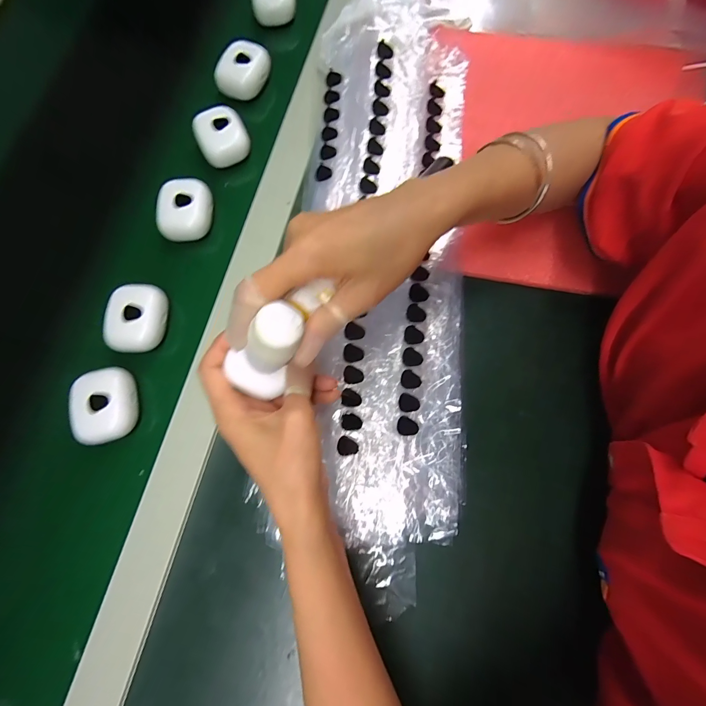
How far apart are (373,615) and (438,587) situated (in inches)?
2.08

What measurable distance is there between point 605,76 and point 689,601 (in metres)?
0.471

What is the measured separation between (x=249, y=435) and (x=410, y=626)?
7.41 inches

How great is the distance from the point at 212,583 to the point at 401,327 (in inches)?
9.93

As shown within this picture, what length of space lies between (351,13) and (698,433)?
44.0 cm

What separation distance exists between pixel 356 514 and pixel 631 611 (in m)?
0.168

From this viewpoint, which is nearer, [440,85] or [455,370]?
[455,370]

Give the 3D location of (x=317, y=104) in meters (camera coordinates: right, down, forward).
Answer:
(-0.034, -0.240, 0.329)

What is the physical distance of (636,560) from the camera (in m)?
0.190

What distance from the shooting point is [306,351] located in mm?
188

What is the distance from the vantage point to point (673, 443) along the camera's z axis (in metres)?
0.191

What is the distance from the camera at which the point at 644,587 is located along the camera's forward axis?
181 millimetres

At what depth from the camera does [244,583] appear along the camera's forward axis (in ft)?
0.883

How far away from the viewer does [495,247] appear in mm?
309

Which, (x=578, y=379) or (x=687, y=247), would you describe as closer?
(x=687, y=247)

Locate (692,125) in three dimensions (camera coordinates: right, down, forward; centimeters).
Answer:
(19.7, -13.3, 19.8)

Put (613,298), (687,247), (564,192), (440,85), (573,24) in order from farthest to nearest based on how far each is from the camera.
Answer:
1. (573,24)
2. (440,85)
3. (613,298)
4. (564,192)
5. (687,247)

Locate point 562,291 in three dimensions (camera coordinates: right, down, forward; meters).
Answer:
(0.189, -0.055, 0.306)

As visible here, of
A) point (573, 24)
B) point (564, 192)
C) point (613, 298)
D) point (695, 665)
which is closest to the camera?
point (695, 665)

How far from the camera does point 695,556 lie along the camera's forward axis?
5.87 inches

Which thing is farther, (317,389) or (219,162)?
(219,162)

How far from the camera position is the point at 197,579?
264 millimetres

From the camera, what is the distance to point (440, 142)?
0.329 metres
